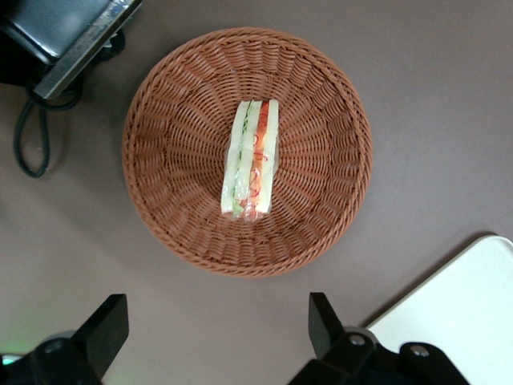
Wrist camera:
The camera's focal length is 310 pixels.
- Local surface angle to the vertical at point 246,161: 43 degrees
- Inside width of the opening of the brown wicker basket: 27 cm
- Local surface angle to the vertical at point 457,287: 90 degrees
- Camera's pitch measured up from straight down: 13 degrees
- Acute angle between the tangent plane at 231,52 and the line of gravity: 35 degrees
